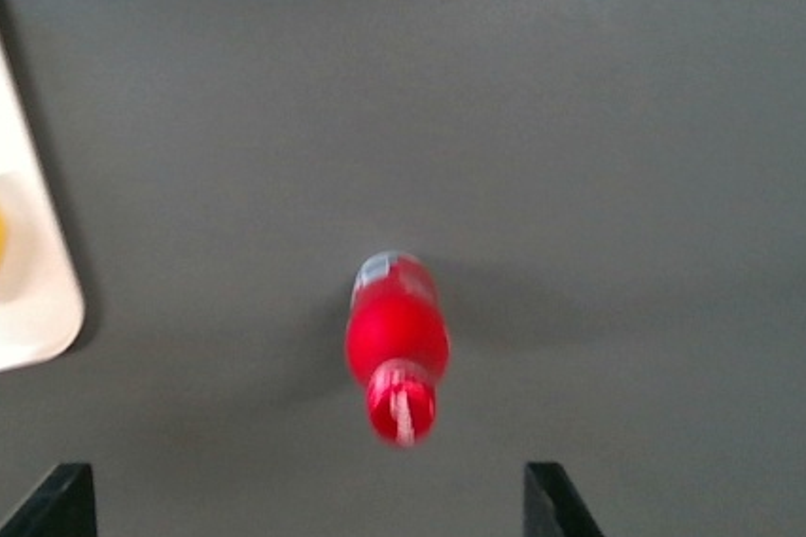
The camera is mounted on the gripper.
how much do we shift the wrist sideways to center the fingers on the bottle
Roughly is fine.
Right 3 centimeters
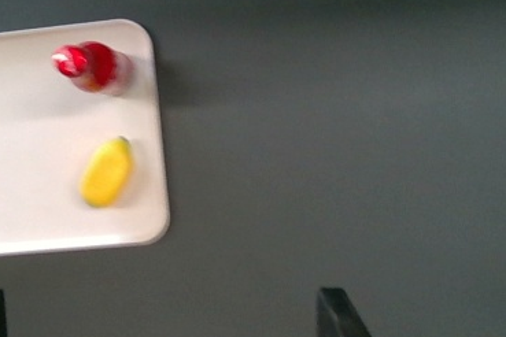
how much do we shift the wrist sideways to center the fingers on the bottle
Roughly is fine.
Left 9 centimeters
